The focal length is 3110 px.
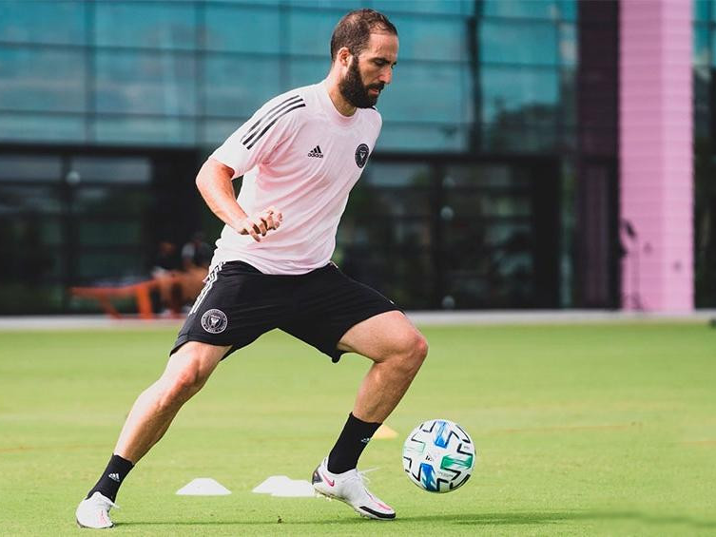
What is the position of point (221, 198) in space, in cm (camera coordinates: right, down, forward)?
(-58, -30, 1325)

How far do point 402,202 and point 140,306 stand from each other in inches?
351

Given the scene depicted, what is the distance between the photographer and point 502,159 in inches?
2868

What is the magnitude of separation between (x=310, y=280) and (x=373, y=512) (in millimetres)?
1133

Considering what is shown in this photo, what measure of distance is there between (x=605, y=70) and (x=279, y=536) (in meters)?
60.7

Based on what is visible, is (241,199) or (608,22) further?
(608,22)

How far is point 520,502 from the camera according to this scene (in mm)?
15235

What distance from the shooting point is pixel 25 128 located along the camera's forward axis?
65931mm

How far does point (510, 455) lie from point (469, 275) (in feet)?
173

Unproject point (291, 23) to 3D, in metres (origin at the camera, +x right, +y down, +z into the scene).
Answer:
(-1.48, -5.45, 69.11)

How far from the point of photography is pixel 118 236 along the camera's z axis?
67638 millimetres

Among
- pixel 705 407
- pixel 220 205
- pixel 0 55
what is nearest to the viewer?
pixel 220 205

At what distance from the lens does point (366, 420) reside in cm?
1467

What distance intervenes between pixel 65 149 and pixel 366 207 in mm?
7729

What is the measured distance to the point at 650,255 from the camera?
72.6 meters

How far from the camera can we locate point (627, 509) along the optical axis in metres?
10.7

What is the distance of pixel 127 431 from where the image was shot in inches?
543

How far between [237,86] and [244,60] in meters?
0.59

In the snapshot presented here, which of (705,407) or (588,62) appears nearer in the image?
(705,407)

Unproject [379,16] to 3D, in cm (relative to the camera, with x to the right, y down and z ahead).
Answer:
(10, -114, 1404)

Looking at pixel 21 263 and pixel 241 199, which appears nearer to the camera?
pixel 241 199

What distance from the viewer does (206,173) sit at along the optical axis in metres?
13.6

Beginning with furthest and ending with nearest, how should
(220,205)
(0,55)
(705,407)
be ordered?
1. (0,55)
2. (705,407)
3. (220,205)
